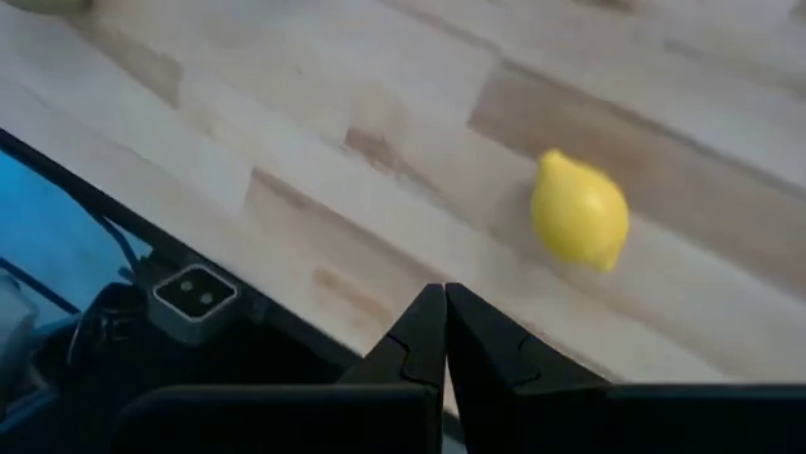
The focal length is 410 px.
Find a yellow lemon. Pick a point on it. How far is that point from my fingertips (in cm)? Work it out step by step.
Where the fingertips would meet: at (451, 297), depth ≈ 10.9 cm
Yellow lemon: at (579, 208), depth ≈ 18.9 cm
Forward = object depth − fingertip depth = 18.9 − 10.9 = 8.0 cm
Right of the fingertips ≈ 6.8 cm
Down from the fingertips ≈ -2.7 cm
Straight-line distance = √(forward² + right² + down²) = √(8.0² + 6.8² + (-2.7)²) = 10.8 cm
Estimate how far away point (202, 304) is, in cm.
28.7
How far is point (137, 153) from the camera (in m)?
0.314
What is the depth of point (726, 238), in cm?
20.4
